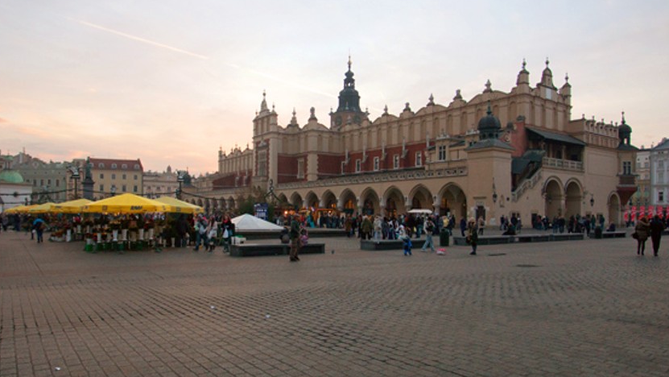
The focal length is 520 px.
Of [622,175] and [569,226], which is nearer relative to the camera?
[569,226]

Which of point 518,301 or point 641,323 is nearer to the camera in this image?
point 641,323

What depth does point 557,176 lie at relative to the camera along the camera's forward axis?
1917 inches

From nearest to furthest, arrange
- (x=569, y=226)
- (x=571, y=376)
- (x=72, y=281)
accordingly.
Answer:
(x=571, y=376)
(x=72, y=281)
(x=569, y=226)

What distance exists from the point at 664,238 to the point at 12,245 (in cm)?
3870

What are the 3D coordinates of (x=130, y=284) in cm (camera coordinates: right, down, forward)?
(-461, 216, 1153)

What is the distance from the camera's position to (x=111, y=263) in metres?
16.7

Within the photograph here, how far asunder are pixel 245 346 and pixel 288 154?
73.1m

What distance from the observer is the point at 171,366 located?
5.43 m

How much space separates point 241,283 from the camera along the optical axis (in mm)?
11885

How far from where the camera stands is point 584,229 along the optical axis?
1677 inches

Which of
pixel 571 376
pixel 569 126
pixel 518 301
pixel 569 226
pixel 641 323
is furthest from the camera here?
pixel 569 126

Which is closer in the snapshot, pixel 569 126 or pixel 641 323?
pixel 641 323

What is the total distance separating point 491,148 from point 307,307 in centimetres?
3656

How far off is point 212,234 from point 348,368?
59.6ft

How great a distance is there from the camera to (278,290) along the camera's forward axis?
35.7 ft

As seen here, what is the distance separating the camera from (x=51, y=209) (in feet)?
105

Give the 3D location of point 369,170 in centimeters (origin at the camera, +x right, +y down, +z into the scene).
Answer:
(483, -252, 7131)

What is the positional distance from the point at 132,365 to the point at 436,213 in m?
38.8

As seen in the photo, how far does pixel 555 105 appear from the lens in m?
55.5

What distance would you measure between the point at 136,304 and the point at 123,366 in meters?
3.87

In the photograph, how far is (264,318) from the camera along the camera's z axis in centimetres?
792

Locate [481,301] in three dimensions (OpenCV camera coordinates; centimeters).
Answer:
(261, 202, 938)
